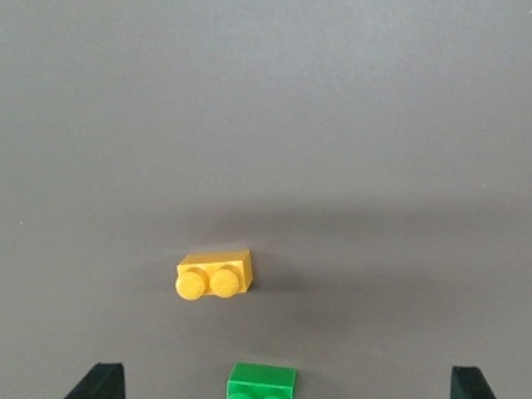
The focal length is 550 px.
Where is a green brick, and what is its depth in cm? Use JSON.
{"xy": [258, 388], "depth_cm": 52.4}
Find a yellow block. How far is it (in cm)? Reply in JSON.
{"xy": [221, 274], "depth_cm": 49.6}
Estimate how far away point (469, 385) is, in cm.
14.1
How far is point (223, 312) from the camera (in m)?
0.556
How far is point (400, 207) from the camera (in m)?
0.536
